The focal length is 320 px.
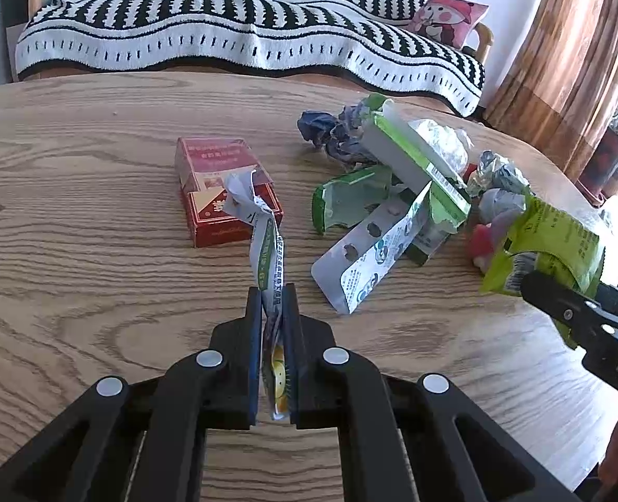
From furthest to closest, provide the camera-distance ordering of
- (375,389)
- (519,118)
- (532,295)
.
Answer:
1. (519,118)
2. (532,295)
3. (375,389)

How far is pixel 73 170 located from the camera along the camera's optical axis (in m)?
0.205

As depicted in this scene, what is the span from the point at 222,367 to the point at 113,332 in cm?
10.6

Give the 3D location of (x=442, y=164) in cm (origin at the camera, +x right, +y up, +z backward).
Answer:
(10.1, 6.1, -22.0)

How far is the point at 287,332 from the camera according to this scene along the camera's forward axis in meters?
0.094

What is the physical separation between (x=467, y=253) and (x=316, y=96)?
28.0cm

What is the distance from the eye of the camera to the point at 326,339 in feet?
0.306

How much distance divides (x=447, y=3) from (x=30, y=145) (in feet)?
4.820

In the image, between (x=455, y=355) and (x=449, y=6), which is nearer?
(x=455, y=355)

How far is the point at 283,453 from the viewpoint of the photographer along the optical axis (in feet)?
0.429

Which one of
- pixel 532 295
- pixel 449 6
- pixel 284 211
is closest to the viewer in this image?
pixel 532 295

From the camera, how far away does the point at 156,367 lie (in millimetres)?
140

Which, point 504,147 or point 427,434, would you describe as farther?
point 504,147

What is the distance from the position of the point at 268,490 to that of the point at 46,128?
361 mm

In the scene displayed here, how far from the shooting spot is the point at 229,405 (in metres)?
0.066

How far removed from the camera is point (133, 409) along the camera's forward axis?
6.2 centimetres

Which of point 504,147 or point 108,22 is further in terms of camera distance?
point 108,22

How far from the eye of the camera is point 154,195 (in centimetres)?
21.2

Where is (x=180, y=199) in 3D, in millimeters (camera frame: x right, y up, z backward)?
(-92, 36, -216)

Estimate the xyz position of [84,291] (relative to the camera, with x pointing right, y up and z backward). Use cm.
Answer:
(-12.6, -2.7, -15.0)

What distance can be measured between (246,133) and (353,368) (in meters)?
0.269

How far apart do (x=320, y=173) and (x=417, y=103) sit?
93.9 centimetres

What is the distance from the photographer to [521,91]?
1.689 metres
